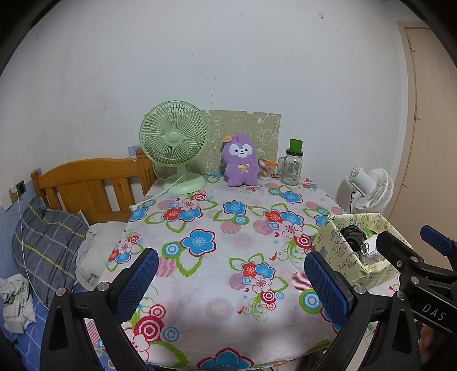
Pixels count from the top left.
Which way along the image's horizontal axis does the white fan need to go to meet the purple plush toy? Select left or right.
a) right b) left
b
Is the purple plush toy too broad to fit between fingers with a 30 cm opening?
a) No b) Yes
a
